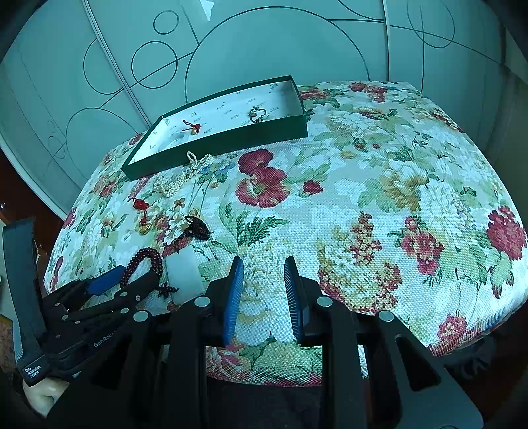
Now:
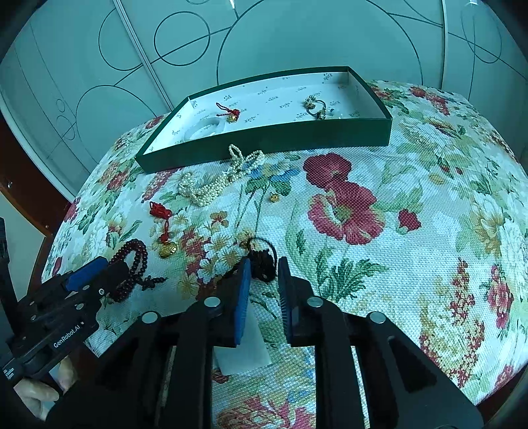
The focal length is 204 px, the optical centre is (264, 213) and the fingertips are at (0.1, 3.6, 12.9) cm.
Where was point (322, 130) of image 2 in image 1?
[253, 132]
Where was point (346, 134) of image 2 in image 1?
[271, 133]
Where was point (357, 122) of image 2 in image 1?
[277, 121]
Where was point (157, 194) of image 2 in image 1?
[139, 194]
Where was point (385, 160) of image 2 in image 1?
[301, 148]
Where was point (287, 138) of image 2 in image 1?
[229, 141]
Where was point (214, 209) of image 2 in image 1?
[176, 197]
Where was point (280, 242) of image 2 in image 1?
[215, 212]
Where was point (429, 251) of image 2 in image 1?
[329, 208]
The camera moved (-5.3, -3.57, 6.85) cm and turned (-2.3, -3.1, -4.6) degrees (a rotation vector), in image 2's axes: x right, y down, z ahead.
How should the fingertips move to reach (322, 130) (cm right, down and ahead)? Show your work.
Match in image 1: (253, 132)
Lens distortion: too large to triangulate
Depth by eye ≈ 18.4 cm
Right of the camera ≈ 5.7 cm
Down from the camera ≈ -8.2 cm
Offset = (right, down, depth) - fingertips = (5.7, -8.2, 18.4) - (0.1, 3.6, 12.9) = (5.6, -11.8, 5.5) cm
Would closing now pinch that exact spot? no
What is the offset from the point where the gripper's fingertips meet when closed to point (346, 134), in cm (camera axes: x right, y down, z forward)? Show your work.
Match in image 1: (271, 133)
Lens distortion: too large to triangulate
Depth by eye ≈ 18.3 cm
Right of the camera ≈ 8.3 cm
Down from the camera ≈ -7.9 cm
Offset = (right, down, depth) - fingertips = (8.3, -7.9, 18.3) - (0.1, 3.6, 12.9) = (8.2, -11.5, 5.4) cm
Would closing now pinch that exact spot? no
